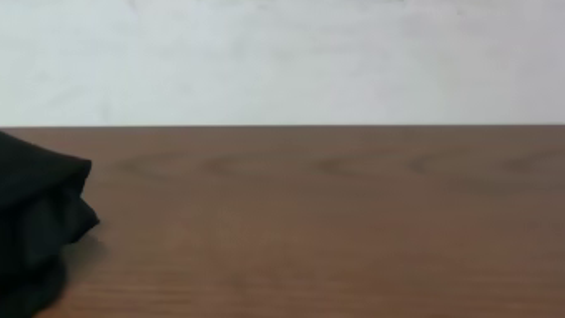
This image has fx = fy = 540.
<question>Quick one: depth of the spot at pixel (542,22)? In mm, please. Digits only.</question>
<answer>636</answer>
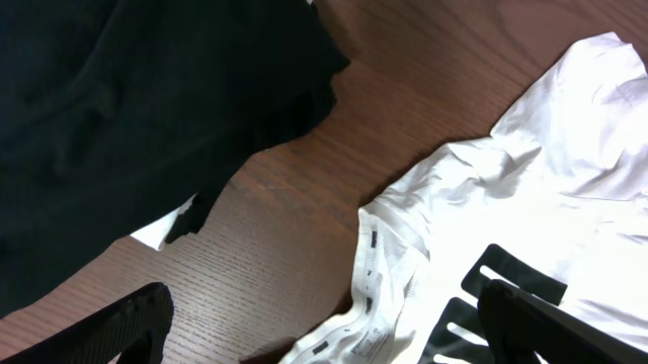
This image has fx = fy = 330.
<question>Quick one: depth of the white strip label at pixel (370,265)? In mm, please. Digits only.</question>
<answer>278</answer>
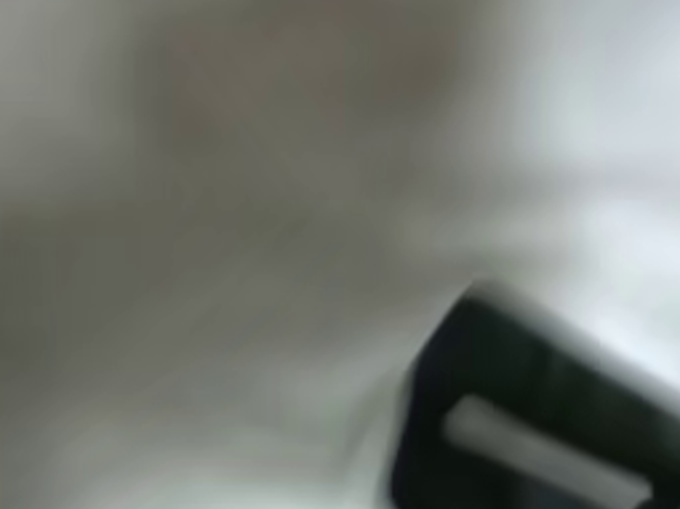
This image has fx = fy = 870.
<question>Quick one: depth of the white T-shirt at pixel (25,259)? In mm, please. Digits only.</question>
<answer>138</answer>
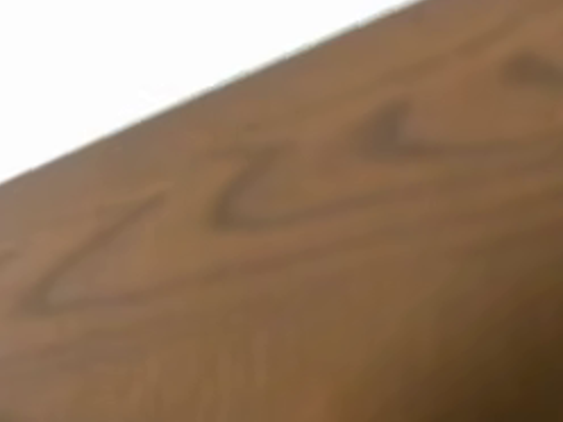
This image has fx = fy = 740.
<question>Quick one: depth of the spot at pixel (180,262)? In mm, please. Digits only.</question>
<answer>396</answer>
